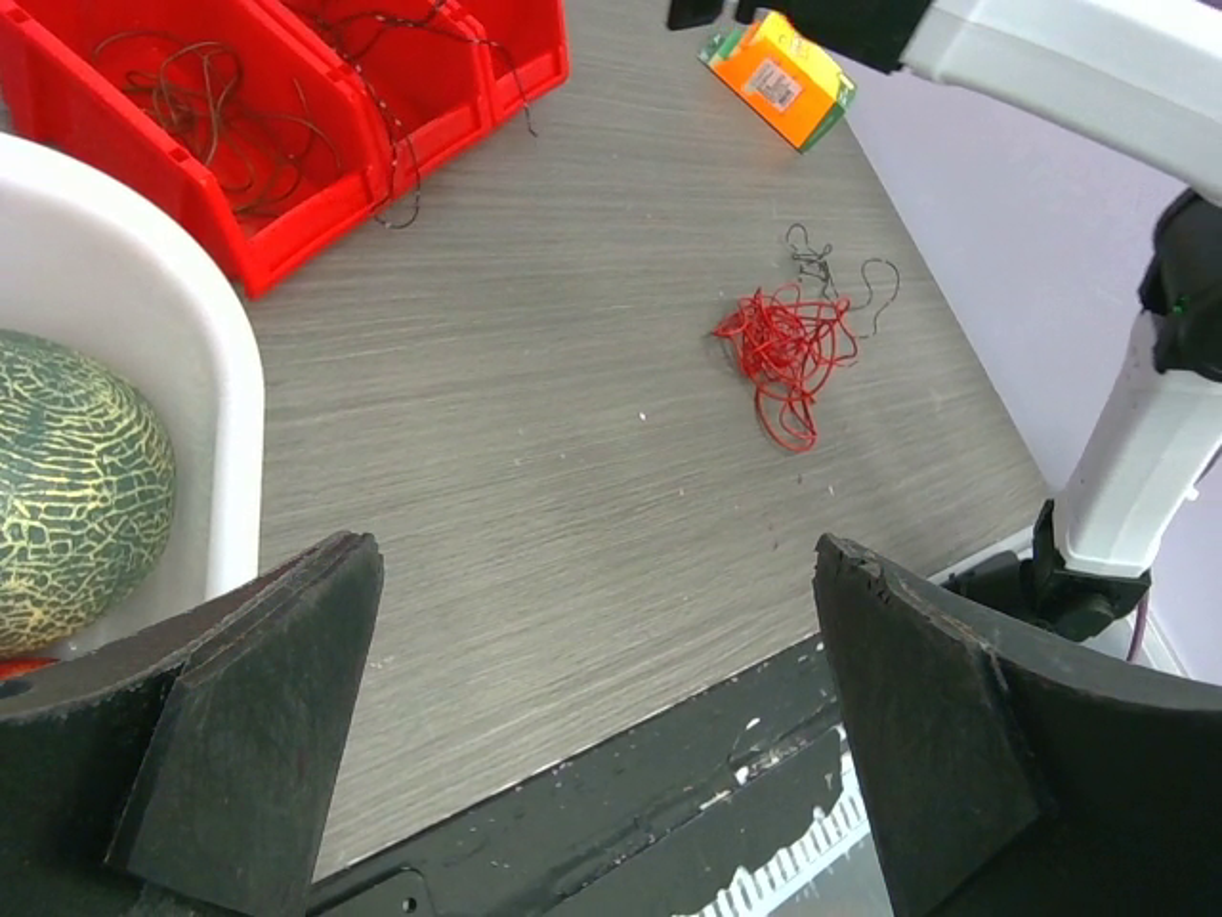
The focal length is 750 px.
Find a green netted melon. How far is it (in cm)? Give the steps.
Position in the image: (86, 457)
Edge pixels: (87, 360), (87, 623)
Apparent size = 623 - 360 = 263 px
Actual size: about 9.5 cm
Distance = focal length * actual size / apparent size = 750 * 9.5 / 263 = 27.1 cm
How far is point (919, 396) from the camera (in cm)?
75.6
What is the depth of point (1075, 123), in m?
0.32
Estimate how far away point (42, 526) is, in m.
0.24
